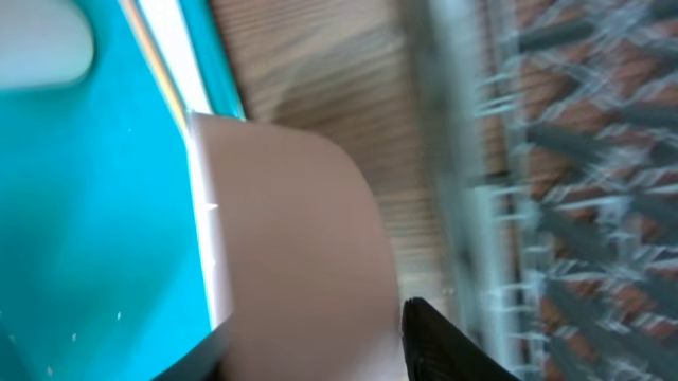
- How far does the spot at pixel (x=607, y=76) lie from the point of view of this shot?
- The spot at pixel (x=607, y=76) has a depth from the camera of 20.6 centimetres.
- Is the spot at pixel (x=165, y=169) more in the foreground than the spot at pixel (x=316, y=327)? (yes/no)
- No
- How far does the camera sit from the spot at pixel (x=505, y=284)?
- From where the picture was taken, the spot at pixel (x=505, y=284) is about 24.5 centimetres away.
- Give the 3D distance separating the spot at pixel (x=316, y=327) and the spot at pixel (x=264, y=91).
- The real-world distance between the spot at pixel (x=316, y=327) and the spot at pixel (x=264, y=91) is approximately 20.1 centimetres.
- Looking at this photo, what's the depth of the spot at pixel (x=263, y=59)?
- The distance from the camera to the spot at pixel (x=263, y=59) comes out to 23.0 centimetres.
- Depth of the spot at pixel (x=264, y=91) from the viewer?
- The camera is separated from the spot at pixel (x=264, y=91) by 23.6 centimetres.
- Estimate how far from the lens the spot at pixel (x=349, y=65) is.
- From the viewpoint of this photo, the spot at pixel (x=349, y=65) is 22.6 centimetres away.
